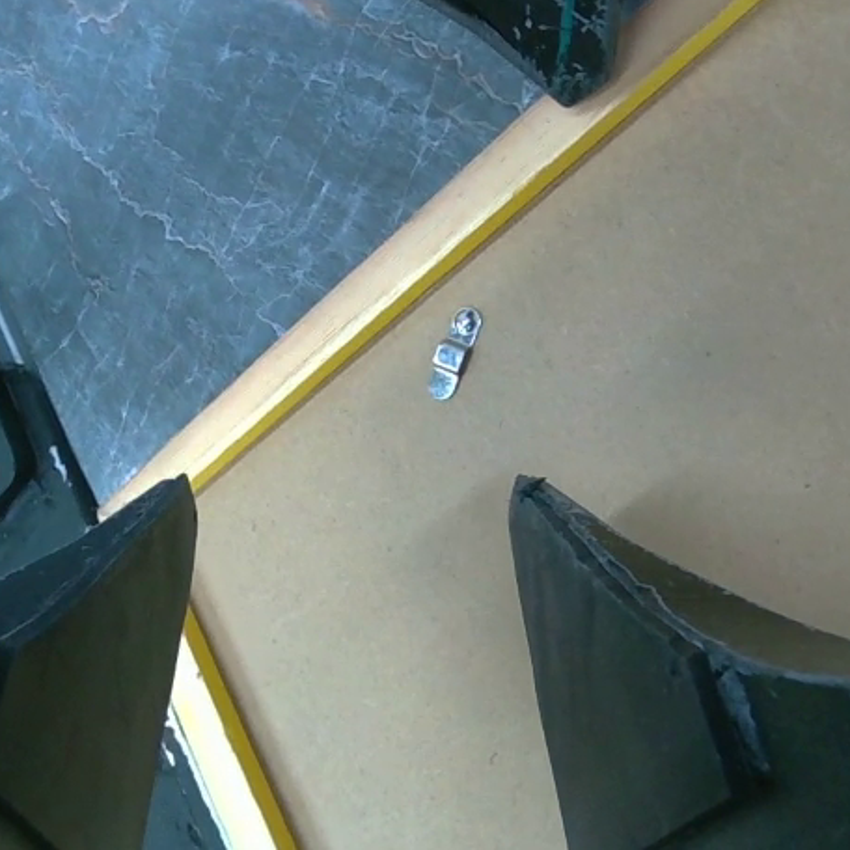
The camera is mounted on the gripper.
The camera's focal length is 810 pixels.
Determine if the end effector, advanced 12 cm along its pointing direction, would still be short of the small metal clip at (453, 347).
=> No
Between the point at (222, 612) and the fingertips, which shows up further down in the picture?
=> The point at (222, 612)
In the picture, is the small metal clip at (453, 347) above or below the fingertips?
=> Above
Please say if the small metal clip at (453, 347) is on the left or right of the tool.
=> Right
